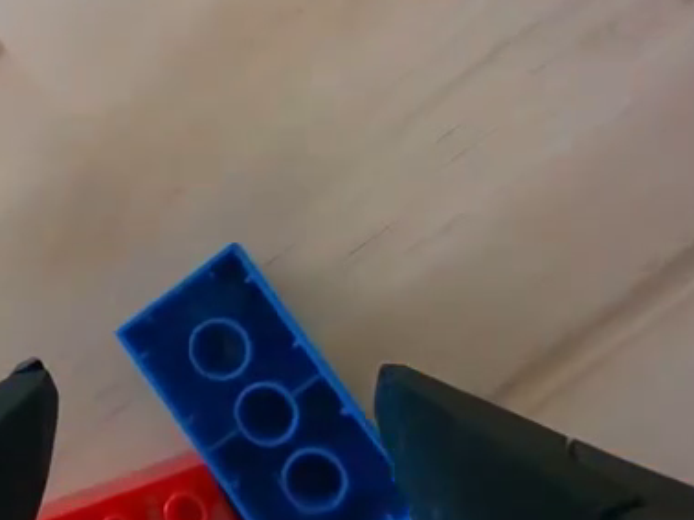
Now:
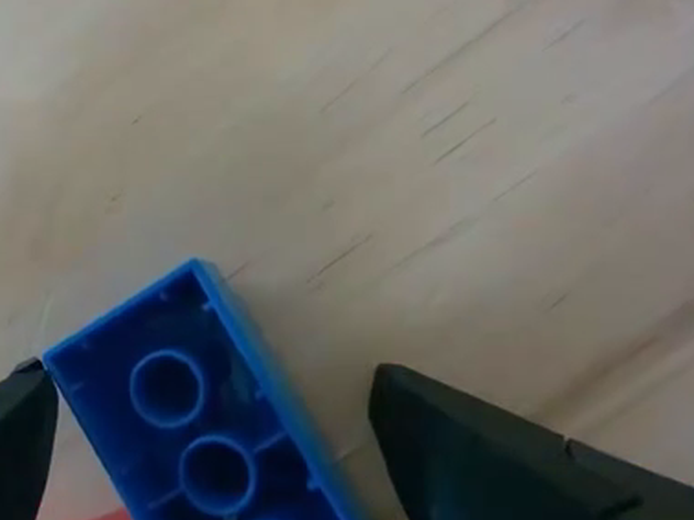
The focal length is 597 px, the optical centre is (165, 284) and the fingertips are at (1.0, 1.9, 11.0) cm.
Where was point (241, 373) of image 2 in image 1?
[281, 330]
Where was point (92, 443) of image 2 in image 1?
[163, 399]
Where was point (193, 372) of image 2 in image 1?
[240, 334]
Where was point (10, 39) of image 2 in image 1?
[85, 57]
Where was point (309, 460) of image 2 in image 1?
[340, 392]
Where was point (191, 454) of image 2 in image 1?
[244, 399]
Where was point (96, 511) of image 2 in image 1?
[170, 451]
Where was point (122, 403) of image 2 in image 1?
[183, 364]
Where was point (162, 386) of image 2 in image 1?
[216, 347]
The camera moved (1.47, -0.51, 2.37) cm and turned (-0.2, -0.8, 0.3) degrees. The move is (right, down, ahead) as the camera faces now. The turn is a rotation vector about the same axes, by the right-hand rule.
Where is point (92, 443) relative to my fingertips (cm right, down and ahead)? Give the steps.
Same point in image 1: (163, 399)
Lens distortion: small
Corrected for the turn = (163, 399) rotated by (0.2, 0.8, -0.3) degrees = (172, 397)
Parallax in x = 172 - 92 = 80 px
Pixels from centre = 172 - 165 = 7 px
Depth = (focal length * move right - pixels from centre * move ahead) / parallax = (597 * 1.47 - 7 * 2.37) / 80 = (877.59 - 16.59) / 80 = 861 / 80 = 10.8 cm
Right of the camera = (x - centre x) * depth / focal length = (92 - 165) * 10.8 / 597 = -1.3 cm
Down from the camera = (y - centre y) * depth / focal length = (443 - 284) * 10.8 / 597 = 2.9 cm
Offset = (right, down, depth) - fingertips = (-1.3, 2.9, 10.8) - (1.0, 1.9, 11.0) = (-2.3, 1.0, -0.2) cm
Would closing now pinch that exact spot? maybe
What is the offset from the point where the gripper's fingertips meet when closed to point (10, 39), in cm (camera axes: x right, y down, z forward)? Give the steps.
Same point in image 1: (85, 57)
Lens distortion: small
Corrected for the turn = (85, 57) rotated by (0.2, 0.8, -0.3) degrees = (92, 55)
Parallax in x = 92 - 10 = 82 px
Pixels from centre = 92 - 165 = -73 px
Depth = (focal length * move right - pixels from centre * move ahead) / parallax = (597 * 1.47 - (-73) * 2.37) / 82 = (877.59 - (-173.01)) / 82 = 1050.6 / 82 = 12.8 cm
Right of the camera = (x - centre x) * depth / focal length = (10 - 165) * 12.8 / 597 = -3.3 cm
Down from the camera = (y - centre y) * depth / focal length = (39 - 284) * 12.8 / 597 = -5.3 cm
Offset = (right, down, depth) - fingertips = (-3.3, -5.3, 12.8) - (1.0, 1.9, 11.0) = (-4.3, -7.2, 1.8) cm
Would closing now pinch that exact spot? no
